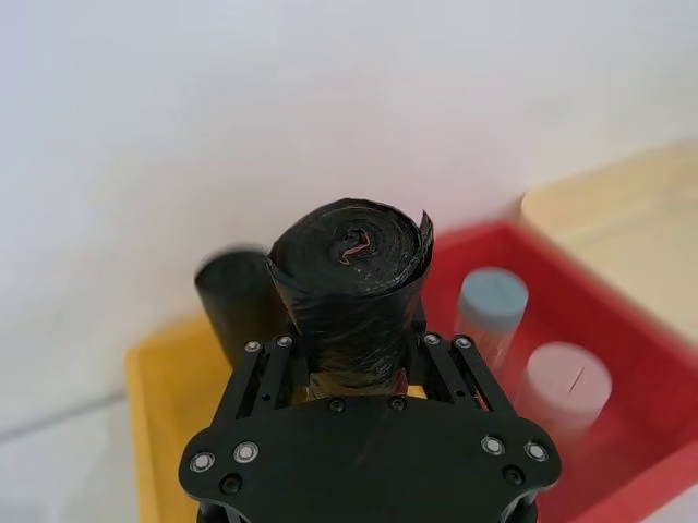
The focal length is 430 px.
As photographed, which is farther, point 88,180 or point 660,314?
point 660,314

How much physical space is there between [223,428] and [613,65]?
18.78 inches

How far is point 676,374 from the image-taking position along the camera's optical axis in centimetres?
27.8

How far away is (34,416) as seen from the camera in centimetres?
31.6

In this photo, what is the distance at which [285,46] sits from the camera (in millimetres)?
274

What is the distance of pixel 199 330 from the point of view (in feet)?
1.011

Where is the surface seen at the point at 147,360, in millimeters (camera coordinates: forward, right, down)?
(299, -141, 68)

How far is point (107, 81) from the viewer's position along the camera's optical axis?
0.774 feet

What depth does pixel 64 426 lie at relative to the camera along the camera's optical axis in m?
0.312

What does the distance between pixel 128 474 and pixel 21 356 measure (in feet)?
0.366

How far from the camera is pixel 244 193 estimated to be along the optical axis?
318 mm

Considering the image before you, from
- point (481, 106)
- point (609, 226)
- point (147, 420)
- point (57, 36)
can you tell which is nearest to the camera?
point (57, 36)

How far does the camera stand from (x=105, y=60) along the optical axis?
0.754ft

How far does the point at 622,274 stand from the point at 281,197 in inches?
13.80

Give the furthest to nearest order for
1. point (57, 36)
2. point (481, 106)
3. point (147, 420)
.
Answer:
point (481, 106), point (147, 420), point (57, 36)

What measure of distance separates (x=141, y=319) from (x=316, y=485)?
0.274 m

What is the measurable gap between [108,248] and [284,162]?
13.6 centimetres

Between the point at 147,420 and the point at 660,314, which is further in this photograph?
the point at 660,314

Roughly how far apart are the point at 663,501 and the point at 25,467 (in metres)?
0.383

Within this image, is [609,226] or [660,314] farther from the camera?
[609,226]

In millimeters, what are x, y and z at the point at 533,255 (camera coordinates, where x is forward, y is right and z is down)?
(376, 164, -7)

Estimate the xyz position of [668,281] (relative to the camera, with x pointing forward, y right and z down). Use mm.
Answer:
(424, 320, 19)

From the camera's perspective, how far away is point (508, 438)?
0.108 metres
